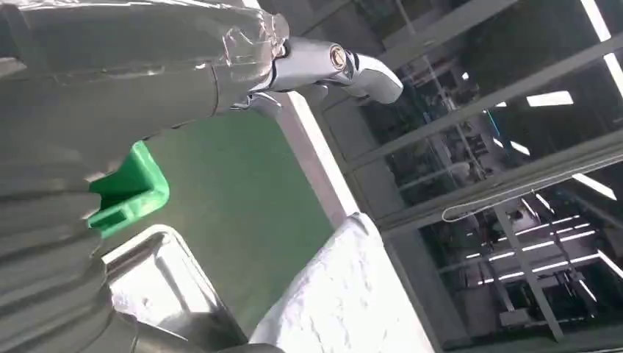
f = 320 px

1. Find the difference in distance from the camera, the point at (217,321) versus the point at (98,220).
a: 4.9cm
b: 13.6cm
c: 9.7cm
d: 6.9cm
d
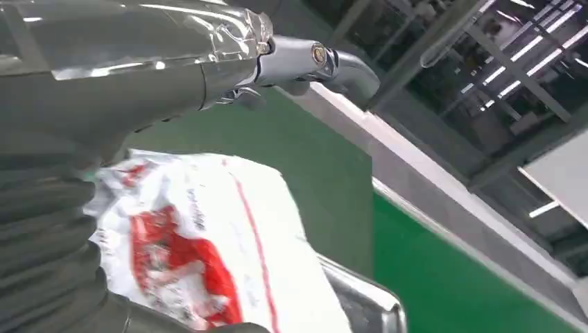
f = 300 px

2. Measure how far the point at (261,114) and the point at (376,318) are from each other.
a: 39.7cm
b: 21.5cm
a
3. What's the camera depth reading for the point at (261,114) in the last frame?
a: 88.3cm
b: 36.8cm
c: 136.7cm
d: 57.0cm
d
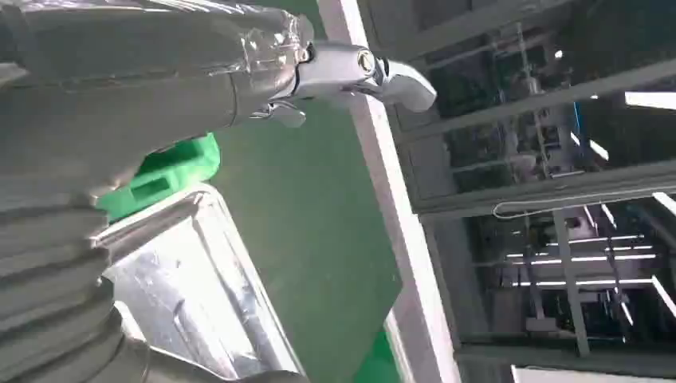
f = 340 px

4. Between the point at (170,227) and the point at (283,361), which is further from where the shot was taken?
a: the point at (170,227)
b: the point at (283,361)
b
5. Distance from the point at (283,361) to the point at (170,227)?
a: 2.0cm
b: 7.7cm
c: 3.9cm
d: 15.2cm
d
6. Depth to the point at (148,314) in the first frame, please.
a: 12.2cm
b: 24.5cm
b
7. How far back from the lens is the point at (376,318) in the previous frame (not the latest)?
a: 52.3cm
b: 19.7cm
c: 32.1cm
c
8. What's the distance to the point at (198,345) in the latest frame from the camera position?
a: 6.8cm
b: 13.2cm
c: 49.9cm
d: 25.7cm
d
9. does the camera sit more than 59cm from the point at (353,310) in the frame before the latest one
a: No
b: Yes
a
